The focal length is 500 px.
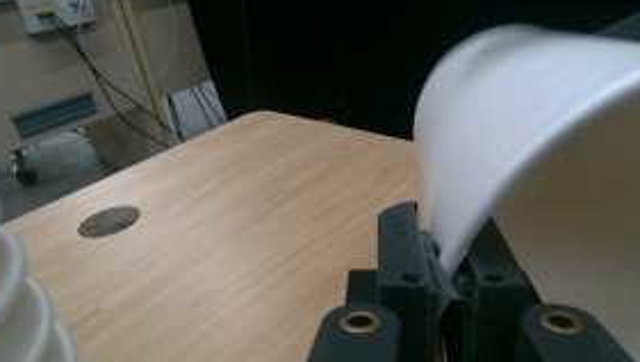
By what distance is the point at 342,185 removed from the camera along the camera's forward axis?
441mm

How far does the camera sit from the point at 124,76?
1602 millimetres

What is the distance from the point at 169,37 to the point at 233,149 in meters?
1.249

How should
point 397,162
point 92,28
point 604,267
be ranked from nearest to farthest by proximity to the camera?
point 604,267
point 397,162
point 92,28

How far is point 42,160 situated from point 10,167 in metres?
0.116

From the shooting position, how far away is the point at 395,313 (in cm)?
7.7

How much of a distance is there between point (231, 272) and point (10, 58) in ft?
4.306

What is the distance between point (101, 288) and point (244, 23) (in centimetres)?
121.4

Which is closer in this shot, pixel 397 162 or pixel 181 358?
pixel 181 358

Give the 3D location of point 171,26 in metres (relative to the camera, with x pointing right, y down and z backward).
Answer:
(-0.459, -0.485, -1.661)

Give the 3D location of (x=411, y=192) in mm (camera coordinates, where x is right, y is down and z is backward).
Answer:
(78, 10, -416)

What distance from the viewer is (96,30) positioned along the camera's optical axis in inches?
59.42

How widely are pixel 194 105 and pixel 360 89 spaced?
2.369 ft

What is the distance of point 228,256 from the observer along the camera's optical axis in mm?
373

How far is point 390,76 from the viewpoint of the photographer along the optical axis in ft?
4.340

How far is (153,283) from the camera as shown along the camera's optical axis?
0.357 m

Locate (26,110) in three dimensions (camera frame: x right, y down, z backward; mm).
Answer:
(-784, -186, -1446)

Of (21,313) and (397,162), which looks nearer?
(21,313)

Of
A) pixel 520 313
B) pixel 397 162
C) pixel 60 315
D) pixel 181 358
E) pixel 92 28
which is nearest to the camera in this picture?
pixel 520 313

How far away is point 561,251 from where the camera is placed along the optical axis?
0.170 metres

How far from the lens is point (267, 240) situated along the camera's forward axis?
0.384m

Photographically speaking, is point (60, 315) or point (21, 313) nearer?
point (21, 313)

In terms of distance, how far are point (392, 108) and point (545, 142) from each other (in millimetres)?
1320
